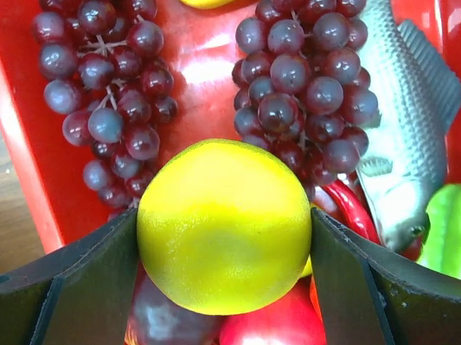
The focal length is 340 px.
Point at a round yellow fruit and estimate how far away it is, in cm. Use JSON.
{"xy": [224, 221], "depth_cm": 11.8}
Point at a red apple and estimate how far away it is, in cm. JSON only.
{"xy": [278, 339], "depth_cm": 21.7}
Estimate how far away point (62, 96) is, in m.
0.193
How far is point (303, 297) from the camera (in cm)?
23.6
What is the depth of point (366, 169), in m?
0.222
